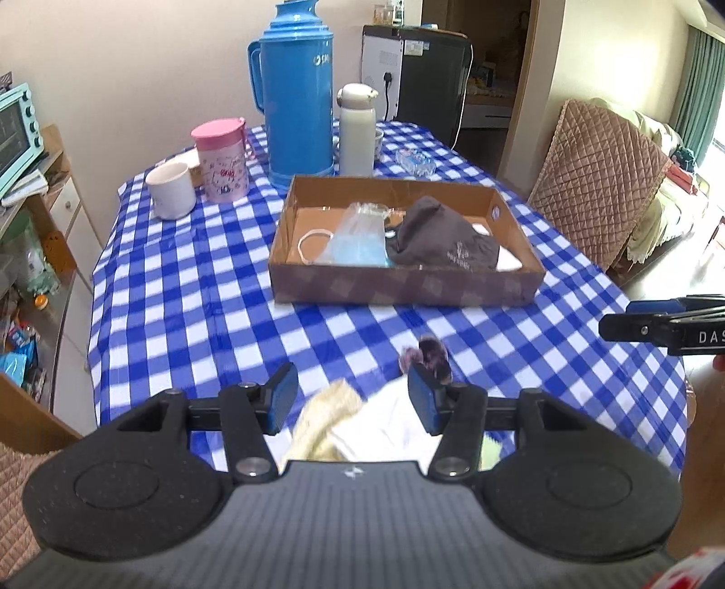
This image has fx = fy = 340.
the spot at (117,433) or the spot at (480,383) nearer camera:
The spot at (117,433)
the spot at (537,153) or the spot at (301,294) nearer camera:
The spot at (301,294)
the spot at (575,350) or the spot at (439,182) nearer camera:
The spot at (575,350)
